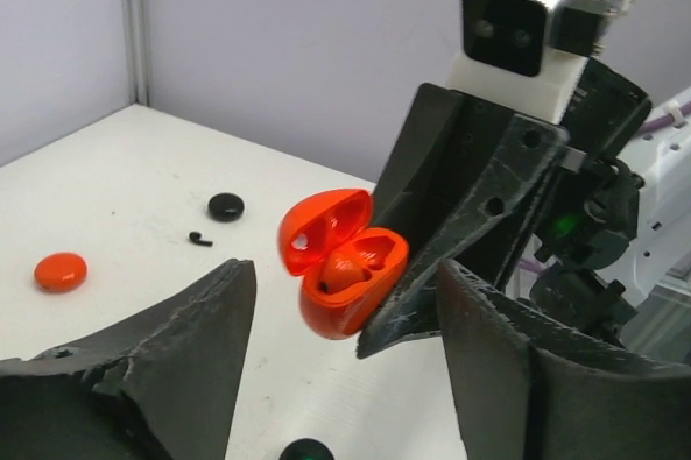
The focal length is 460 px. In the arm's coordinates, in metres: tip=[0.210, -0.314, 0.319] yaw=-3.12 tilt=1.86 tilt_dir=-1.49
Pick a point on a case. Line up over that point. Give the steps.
Case: pixel (343, 280)
Going straight down, the gripper lands at: (338, 292)
Error right in the picture ≈ 0.002 m
Error up in the picture ≈ 0.004 m
Picture right, in the arm's axes = (cos(yaw), sin(yaw)) = (cos(-3.12), sin(-3.12)) = (-1.000, -0.022)
Picture up, in the arm's axes = (-sin(yaw), cos(yaw)) = (0.022, -1.000)
Move = error right · picture right + error up · picture up = 0.002 · (-1.000, -0.022) + 0.004 · (0.022, -1.000) = (-0.002, -0.004) m
Goal = tip + move = (0.210, -0.314) + (-0.002, -0.004) = (0.208, -0.318) m
Length of the move = √((-0.002)² + (-0.004)²) = 0.004 m
Lined up to begin with (within 0.02 m)? 0.004 < 0.02, so yes
